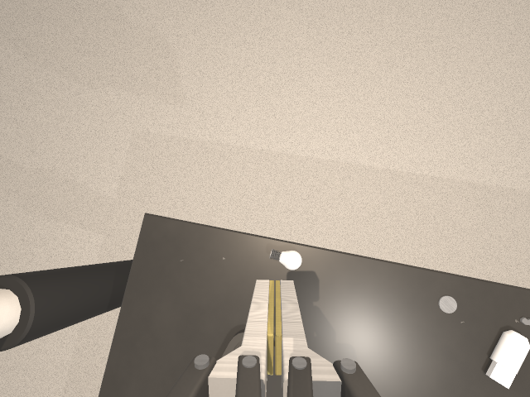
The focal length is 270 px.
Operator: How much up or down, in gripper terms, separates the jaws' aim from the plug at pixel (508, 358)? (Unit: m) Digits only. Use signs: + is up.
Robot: -0.128
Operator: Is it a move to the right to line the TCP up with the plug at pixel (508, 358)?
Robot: Yes.
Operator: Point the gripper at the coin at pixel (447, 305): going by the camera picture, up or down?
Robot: down
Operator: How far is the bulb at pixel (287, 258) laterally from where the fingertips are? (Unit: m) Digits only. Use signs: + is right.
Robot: +0.014
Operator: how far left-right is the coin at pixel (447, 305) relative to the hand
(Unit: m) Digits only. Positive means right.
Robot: +0.187
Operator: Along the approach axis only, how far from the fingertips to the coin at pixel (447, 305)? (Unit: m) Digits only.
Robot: 0.142
